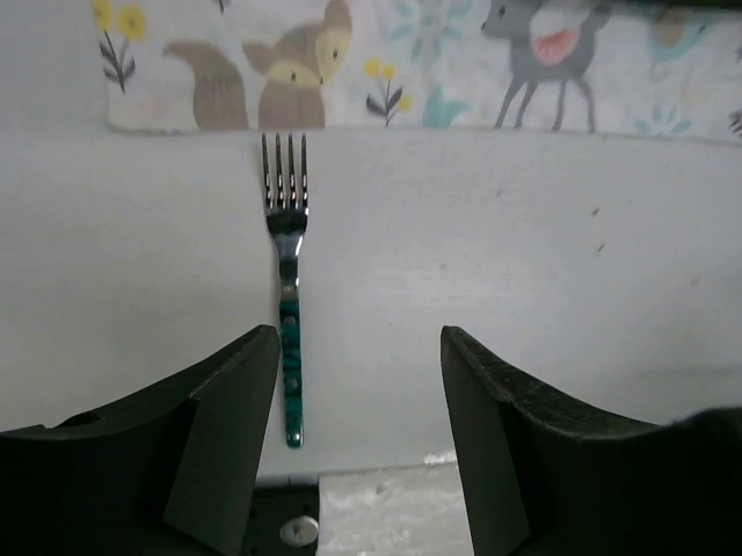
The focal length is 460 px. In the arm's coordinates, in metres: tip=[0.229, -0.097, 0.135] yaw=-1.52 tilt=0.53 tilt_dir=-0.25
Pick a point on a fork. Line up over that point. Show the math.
Fork: pixel (286, 211)
Where the gripper would land: (327, 231)
Error right in the image: about -0.022 m
Error up in the image: about 0.013 m
Image right, in the arm's axes = (cos(yaw), sin(yaw)) = (cos(-1.52), sin(-1.52)) = (0.051, -0.999)
Image up, in the arm's axes = (-sin(yaw), cos(yaw)) = (0.999, 0.051)
Move = error right * image right + error up * image up = -0.022 * (0.051, -0.999) + 0.013 * (0.999, 0.051) = (0.012, 0.023) m
New position = tip + move = (0.229, -0.097) + (0.012, 0.023) = (0.241, -0.074) m
Distance to move = sqrt(0.012^2 + 0.023^2) = 0.026 m
Lined up to begin with (within 0.02 m)? 0.026 >= 0.02, so no
